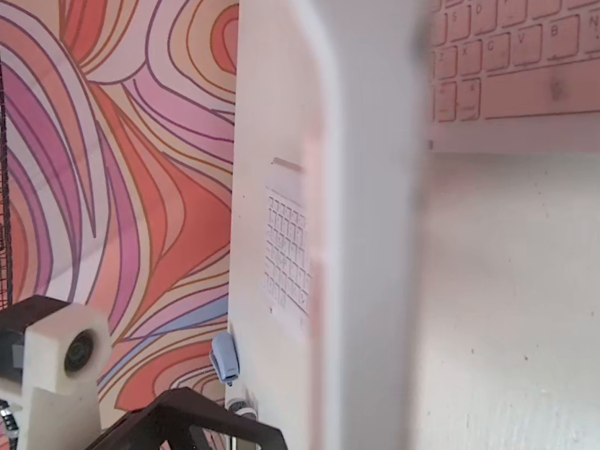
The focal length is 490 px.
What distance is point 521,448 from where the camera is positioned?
0.764 ft

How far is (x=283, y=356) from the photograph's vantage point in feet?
1.702

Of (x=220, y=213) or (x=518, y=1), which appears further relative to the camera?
(x=220, y=213)

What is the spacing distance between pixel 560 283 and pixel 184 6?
593 mm

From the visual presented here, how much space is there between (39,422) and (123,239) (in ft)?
1.475

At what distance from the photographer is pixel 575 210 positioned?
0.202 metres

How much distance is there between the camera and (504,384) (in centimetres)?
24.1

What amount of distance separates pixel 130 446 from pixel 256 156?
0.350 m

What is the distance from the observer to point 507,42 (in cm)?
21.9

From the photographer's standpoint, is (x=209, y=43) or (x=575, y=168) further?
(x=209, y=43)

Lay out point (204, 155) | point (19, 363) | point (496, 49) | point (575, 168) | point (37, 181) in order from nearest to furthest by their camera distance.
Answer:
point (575, 168), point (496, 49), point (19, 363), point (37, 181), point (204, 155)

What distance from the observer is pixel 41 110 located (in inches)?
24.27

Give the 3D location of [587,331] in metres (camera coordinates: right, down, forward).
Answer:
(0.123, 0.042, 0.199)

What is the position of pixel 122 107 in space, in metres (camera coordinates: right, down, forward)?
(-0.227, -0.145, 0.649)

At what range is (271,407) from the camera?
1.796 ft

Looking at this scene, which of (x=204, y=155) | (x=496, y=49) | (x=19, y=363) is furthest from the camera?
(x=204, y=155)

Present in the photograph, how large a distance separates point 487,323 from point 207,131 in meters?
0.527

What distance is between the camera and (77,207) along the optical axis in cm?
65.7

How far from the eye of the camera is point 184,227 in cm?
71.2

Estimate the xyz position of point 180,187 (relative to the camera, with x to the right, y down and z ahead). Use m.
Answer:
(-0.164, -0.051, 0.699)

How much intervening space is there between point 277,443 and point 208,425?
4.3cm

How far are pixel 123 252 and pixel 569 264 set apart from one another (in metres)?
0.601

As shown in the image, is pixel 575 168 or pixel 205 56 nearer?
pixel 575 168
